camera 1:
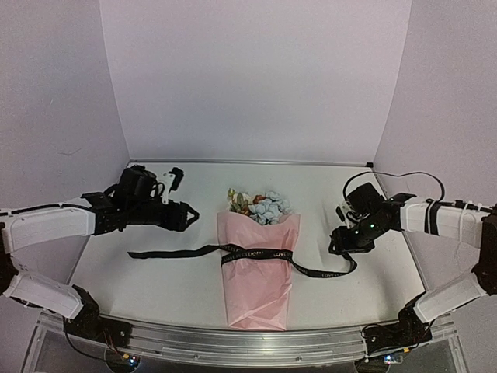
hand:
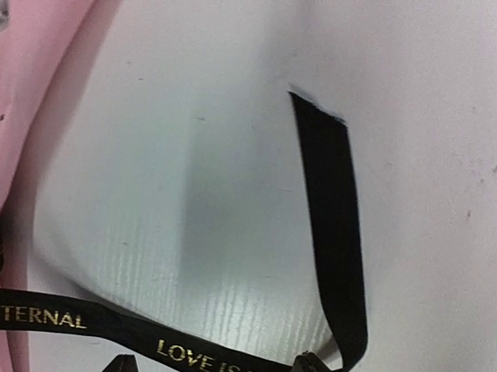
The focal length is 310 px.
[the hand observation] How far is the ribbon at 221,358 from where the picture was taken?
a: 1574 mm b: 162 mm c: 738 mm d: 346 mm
b
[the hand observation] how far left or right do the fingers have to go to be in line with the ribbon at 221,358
2 mm right.
